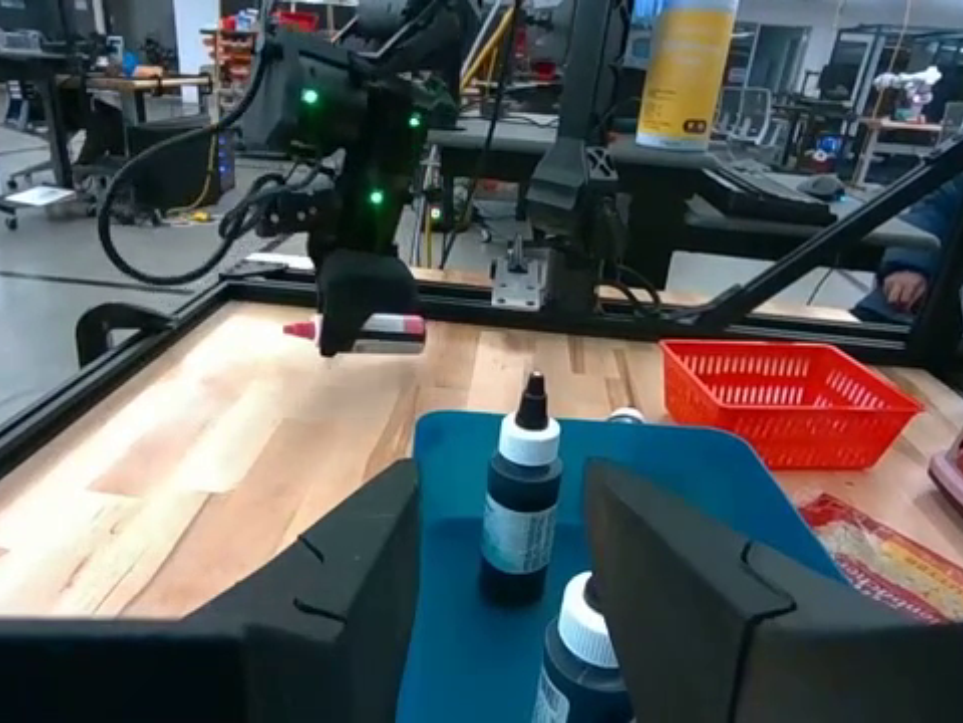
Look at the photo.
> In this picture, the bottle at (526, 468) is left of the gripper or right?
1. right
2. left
1
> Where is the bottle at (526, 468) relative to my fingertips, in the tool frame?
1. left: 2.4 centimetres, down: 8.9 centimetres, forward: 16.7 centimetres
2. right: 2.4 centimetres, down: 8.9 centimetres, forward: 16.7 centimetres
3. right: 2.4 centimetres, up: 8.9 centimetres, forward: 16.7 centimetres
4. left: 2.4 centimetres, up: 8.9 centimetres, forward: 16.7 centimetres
2
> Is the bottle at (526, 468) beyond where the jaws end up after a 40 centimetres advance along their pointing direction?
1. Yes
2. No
2
